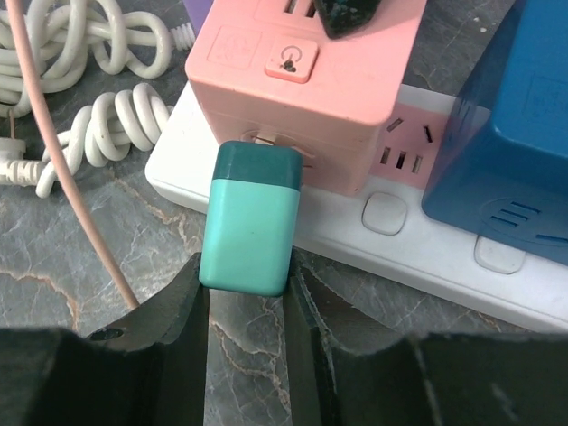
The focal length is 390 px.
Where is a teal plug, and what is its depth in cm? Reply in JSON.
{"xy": [257, 170], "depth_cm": 11.4}
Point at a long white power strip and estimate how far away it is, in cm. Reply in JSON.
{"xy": [369, 230], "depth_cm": 14.8}
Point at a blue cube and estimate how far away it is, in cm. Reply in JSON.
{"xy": [531, 186], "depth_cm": 10.2}
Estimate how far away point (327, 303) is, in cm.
9.2
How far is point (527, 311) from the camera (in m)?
0.131
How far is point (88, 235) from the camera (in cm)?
18.3
